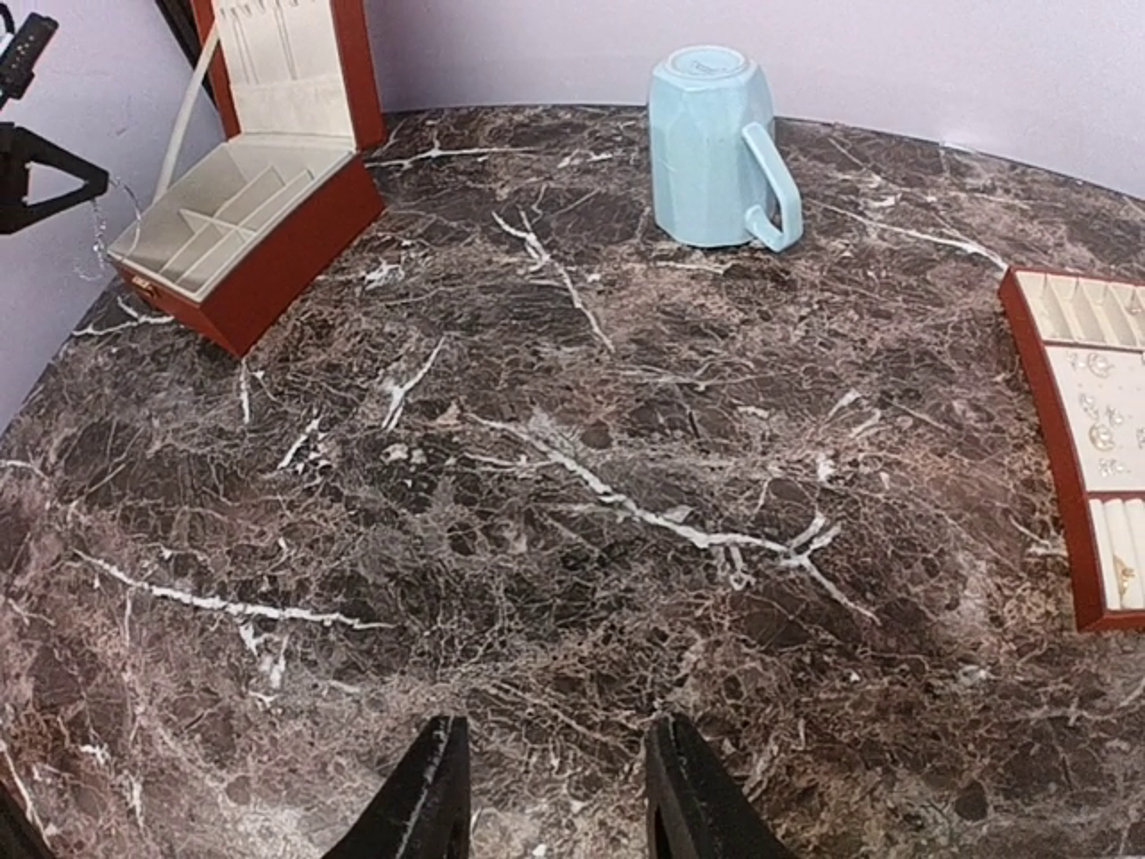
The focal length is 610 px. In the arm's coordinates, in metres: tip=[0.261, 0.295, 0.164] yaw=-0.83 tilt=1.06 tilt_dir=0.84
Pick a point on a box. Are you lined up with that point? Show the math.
Box: at (1079, 326)
Where the gripper would land if it went straight down: (631, 775)
Gap right in the picture ≈ 0.278 m
Gap up in the picture ≈ 0.183 m
Picture right, in the arm's axes = (cos(yaw), sin(yaw)) = (cos(-0.83), sin(-0.83)) = (0.675, -0.738)
Picture up, in the arm's axes = (-sin(yaw), cos(yaw)) = (0.738, 0.675)
Move = gap right * picture right + gap up * picture up = 0.278 * (0.675, -0.738) + 0.183 * (0.738, 0.675) = (0.323, -0.082) m
Target = tip + move = (0.261, 0.295) + (0.323, -0.082) = (0.584, 0.213) m
Length of the move = sqrt(0.323^2 + (-0.082)^2) = 0.333 m
Lined up (within 0.02 m)? 0.333 >= 0.02, so no
